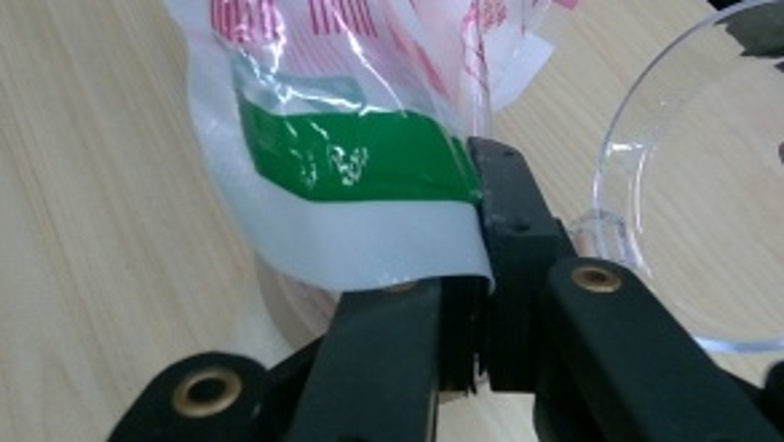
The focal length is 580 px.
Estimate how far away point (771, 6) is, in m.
0.130
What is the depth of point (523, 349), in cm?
8.1
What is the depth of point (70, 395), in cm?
18.3
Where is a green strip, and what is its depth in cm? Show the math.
Location: (335, 156)
Edges: (249, 147), (470, 165)
Apparent size = sqrt((470 - 249)**2 + (165 - 147)**2) = 222 px
Actual size ~ 3.4 cm
Depth = focal length * actual size / apparent size = 580 * 3.4 / 222 = 8.9 cm
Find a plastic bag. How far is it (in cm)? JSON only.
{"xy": [378, 49], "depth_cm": 9.1}
